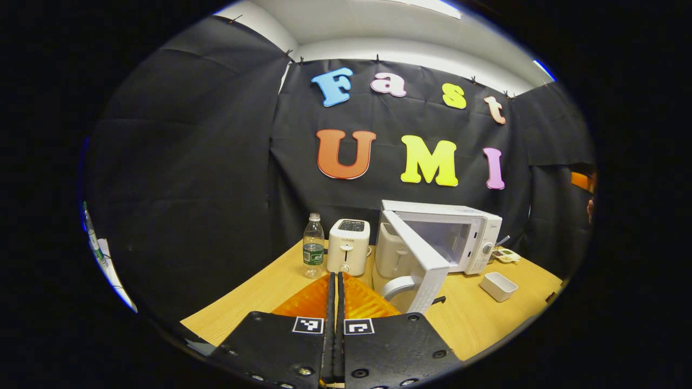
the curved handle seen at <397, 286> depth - 15.7 cm
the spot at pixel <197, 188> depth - 47.0 cm
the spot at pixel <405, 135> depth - 82.2 cm
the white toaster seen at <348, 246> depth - 45.7 cm
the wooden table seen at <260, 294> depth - 30.6 cm
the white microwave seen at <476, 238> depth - 40.9 cm
